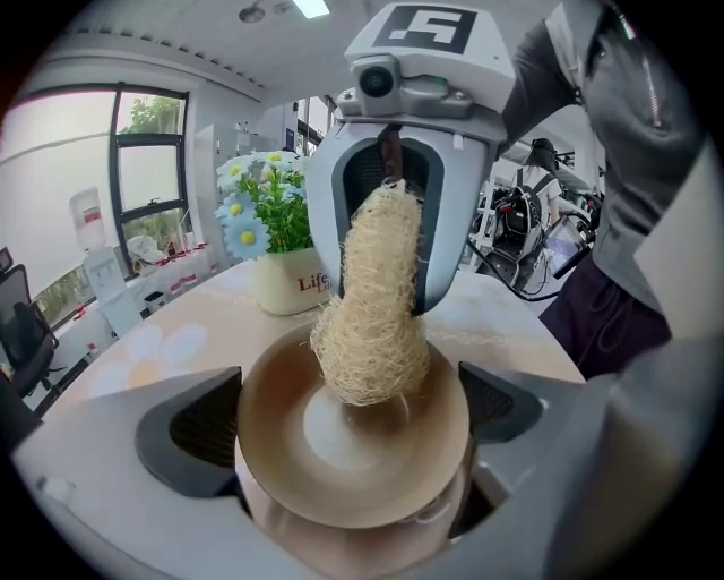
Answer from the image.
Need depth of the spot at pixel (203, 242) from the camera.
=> 1.750 metres.
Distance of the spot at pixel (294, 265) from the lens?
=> 0.183 metres.
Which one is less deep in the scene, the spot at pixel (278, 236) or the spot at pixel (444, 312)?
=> The spot at pixel (278, 236).
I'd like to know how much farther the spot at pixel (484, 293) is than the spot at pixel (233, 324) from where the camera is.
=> 0.100 metres.
